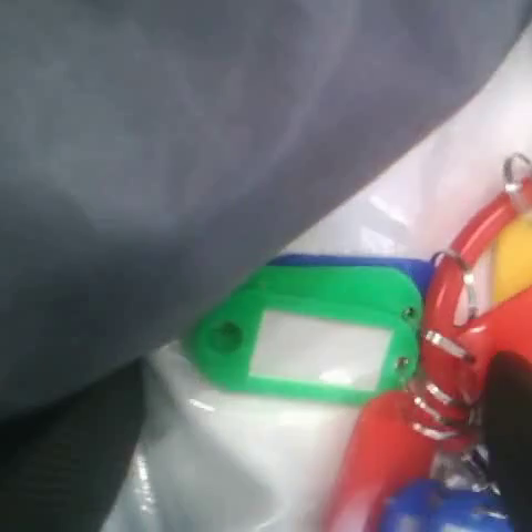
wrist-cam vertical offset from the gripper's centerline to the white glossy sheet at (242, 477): Down by 4 mm
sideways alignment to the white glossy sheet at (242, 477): Left by 14 mm
